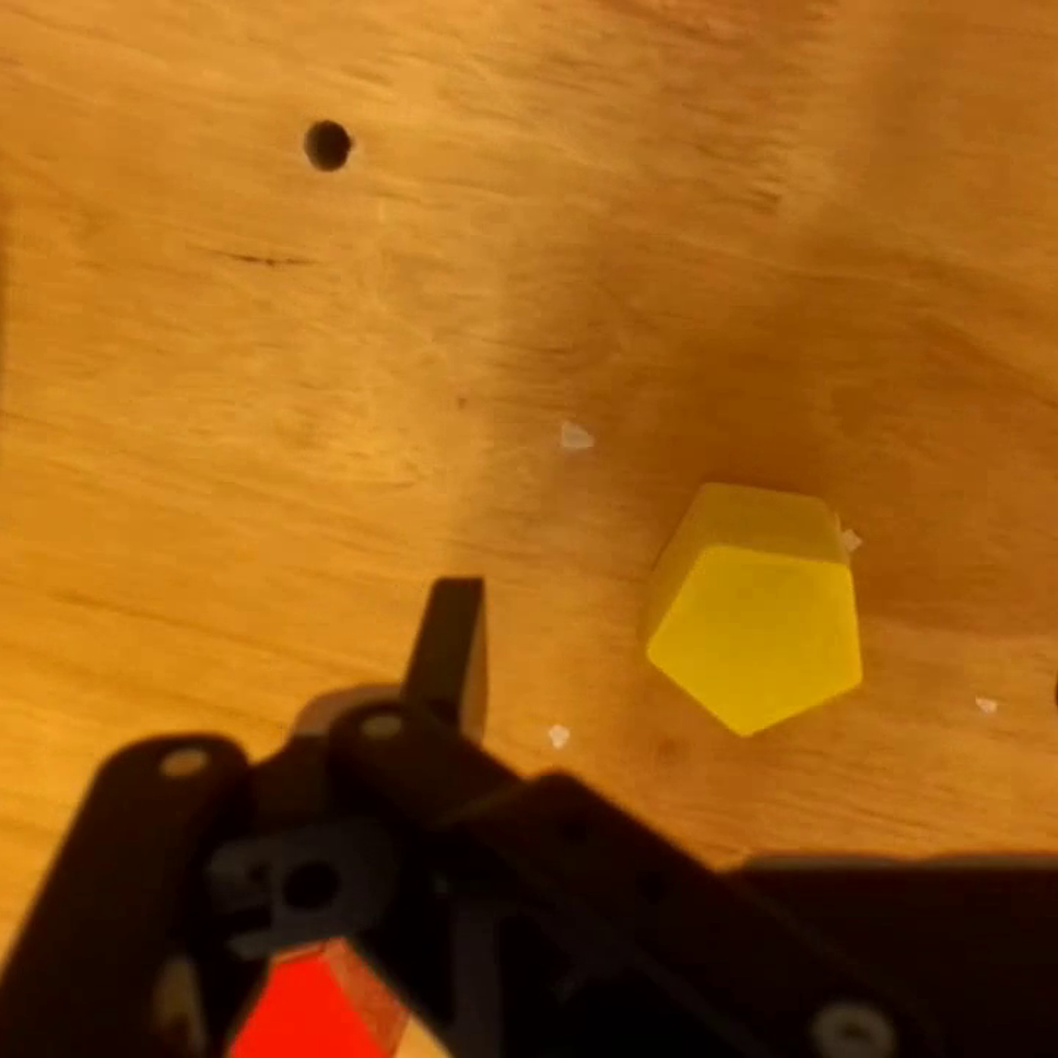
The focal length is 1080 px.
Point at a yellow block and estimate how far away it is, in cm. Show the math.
Pixel: (747, 629)
Endpoints: (733, 485), (761, 728)
Span in pixels = sqrt((761 - 733)^2 + (728 - 485)^2) = 245 px
Real span ≈ 4.9 cm
Depth = focal length * real span / span in pixels = 1080 * 4.9 / 245 = 21.6 cm
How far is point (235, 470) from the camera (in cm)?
23.6
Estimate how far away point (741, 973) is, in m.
0.074
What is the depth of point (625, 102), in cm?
20.5
